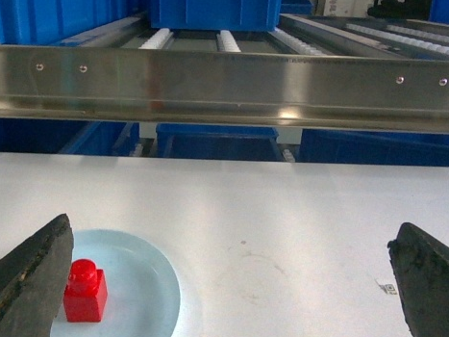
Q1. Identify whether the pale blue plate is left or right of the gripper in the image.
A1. left

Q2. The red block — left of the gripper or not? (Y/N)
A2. Y

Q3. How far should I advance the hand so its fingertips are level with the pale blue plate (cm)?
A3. around 13.8cm

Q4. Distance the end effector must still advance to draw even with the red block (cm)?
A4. around 14.5cm

